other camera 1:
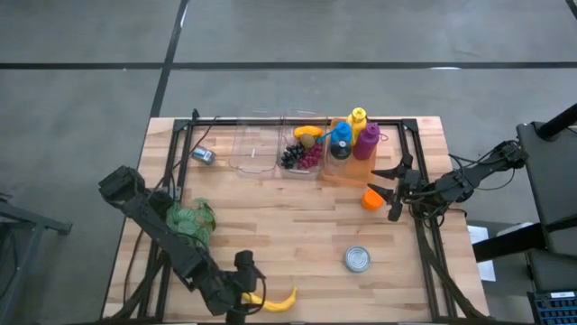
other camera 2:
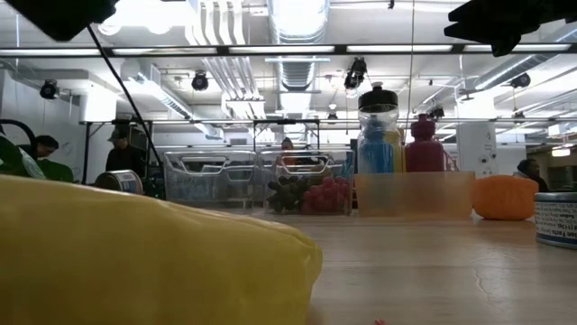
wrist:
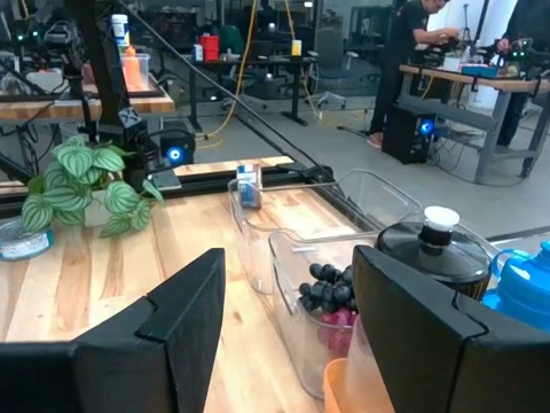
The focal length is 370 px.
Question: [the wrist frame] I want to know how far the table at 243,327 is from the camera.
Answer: ~0.45 metres

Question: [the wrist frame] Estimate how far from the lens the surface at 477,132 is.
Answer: ~3.55 metres

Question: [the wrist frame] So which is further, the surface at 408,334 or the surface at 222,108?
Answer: the surface at 222,108

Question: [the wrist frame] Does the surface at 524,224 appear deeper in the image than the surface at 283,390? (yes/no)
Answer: yes

